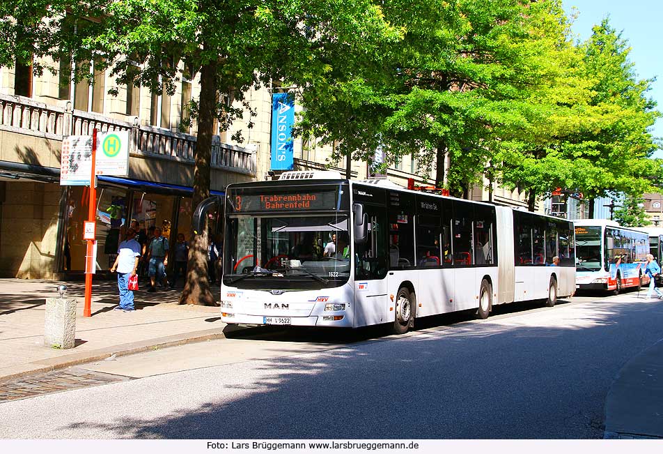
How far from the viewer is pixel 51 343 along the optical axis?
11.2m

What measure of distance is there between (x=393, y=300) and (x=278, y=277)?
2.51 m

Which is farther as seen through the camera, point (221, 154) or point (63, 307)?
point (221, 154)

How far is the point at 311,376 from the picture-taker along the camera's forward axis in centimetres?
931

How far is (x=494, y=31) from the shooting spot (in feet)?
84.2

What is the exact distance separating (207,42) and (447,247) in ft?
22.4

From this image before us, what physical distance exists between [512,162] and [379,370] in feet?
72.2

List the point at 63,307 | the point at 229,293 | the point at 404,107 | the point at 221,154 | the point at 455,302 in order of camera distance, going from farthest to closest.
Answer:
the point at 221,154, the point at 404,107, the point at 455,302, the point at 229,293, the point at 63,307

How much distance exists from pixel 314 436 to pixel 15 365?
205 inches

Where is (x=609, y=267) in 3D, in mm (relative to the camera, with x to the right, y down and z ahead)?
(11435, 1664, 31406)

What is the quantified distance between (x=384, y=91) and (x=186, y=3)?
11.1 meters

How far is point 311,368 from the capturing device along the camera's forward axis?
10047 millimetres

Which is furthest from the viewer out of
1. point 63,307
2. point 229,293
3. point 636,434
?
point 229,293

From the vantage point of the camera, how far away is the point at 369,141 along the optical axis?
24562 mm

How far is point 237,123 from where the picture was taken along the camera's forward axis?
3200cm

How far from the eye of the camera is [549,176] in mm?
34656

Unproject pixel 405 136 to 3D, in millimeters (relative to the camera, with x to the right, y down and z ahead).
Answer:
(2459, -3001, 25266)

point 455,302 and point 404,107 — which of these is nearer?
point 455,302

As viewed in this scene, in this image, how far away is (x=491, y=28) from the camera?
2614 cm

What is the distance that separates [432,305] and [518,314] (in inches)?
219

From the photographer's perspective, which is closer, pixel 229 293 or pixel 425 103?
pixel 229 293

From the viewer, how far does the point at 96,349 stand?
11.2 m

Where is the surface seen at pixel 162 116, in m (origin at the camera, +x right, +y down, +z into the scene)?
(-6.15, -4.03, 27.73)
